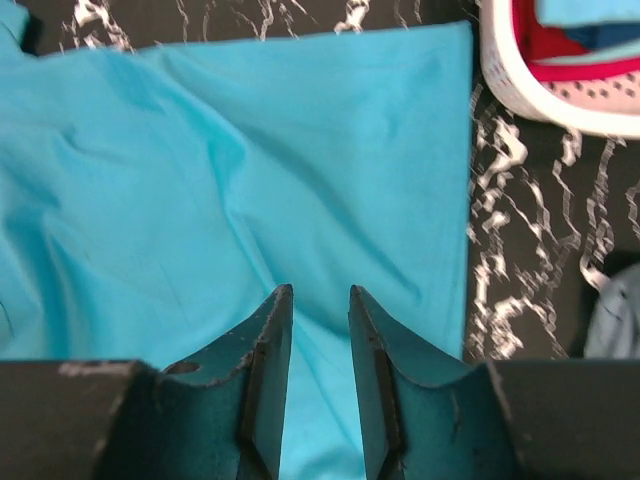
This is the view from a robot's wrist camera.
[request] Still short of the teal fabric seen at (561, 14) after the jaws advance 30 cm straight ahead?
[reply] no
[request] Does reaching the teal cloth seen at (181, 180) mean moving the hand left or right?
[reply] left
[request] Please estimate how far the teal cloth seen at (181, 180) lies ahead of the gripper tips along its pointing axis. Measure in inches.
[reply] ~6.7 in
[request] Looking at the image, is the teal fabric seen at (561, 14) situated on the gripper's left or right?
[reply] right
